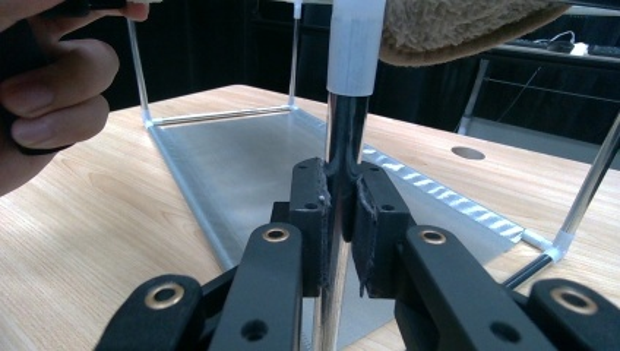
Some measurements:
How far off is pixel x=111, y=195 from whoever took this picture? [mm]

Roughly 327 mm

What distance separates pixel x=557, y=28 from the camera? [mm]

Roughly 1368 mm

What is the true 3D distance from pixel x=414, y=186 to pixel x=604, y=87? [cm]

Roughly 170.1 cm

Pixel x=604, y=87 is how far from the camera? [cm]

Roughly 146.7 cm

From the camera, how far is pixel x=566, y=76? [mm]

Roughly 1509 mm

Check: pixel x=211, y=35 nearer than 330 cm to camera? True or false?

True

